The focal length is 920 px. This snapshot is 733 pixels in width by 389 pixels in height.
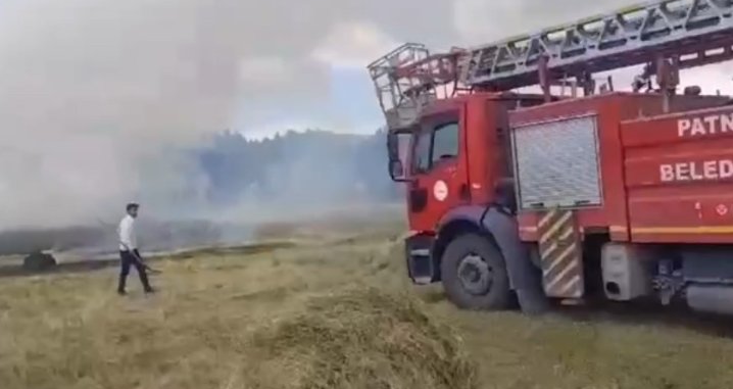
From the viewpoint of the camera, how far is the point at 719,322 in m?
10.1

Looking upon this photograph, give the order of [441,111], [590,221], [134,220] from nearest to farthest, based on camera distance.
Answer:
1. [590,221]
2. [441,111]
3. [134,220]

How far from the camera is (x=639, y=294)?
9760 millimetres

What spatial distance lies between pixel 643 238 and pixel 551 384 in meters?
3.04

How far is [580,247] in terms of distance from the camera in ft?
34.0

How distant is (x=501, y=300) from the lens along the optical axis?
37.7 feet

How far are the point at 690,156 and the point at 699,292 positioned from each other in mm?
1369

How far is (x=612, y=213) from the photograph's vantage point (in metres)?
9.93

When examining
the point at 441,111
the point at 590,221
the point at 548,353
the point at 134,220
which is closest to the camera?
the point at 548,353

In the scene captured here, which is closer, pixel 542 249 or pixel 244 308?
pixel 542 249

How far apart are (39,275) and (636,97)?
17543 millimetres

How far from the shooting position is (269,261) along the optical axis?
69.6ft

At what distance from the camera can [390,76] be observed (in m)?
16.2

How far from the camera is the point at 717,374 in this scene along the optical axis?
7.33m

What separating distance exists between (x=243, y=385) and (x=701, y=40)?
8.90 metres

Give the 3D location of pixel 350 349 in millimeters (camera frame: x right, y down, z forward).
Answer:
(-97, 955, 5678)

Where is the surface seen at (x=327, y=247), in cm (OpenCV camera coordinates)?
(-107, 145, 2514)

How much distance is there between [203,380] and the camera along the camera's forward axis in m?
7.54

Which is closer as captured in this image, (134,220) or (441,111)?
(441,111)

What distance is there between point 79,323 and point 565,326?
6266 millimetres

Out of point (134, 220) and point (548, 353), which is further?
point (134, 220)

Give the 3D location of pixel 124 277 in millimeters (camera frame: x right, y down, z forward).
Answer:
(-4109, 1400, 15653)

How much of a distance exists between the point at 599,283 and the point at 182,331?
195 inches
